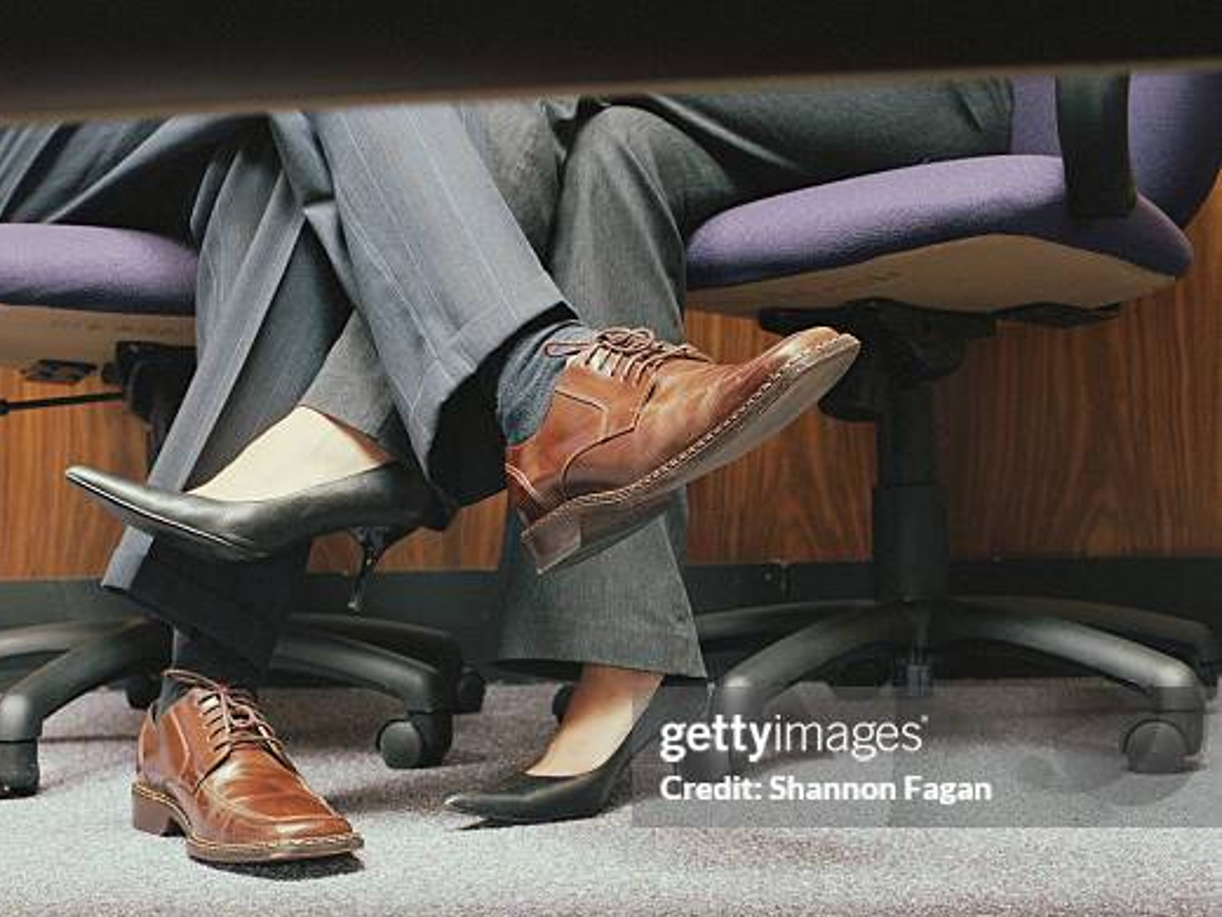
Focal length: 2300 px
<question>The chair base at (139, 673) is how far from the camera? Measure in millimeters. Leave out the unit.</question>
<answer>2271</answer>
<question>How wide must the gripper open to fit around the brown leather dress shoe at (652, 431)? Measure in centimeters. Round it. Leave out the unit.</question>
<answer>12</answer>
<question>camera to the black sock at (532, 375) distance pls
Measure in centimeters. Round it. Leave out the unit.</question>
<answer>163</answer>
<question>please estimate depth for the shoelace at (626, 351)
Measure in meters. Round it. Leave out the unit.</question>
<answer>1.60</answer>
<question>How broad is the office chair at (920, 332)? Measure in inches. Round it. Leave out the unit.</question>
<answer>21</answer>
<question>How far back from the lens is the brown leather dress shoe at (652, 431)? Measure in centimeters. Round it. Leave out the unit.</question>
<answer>154</answer>
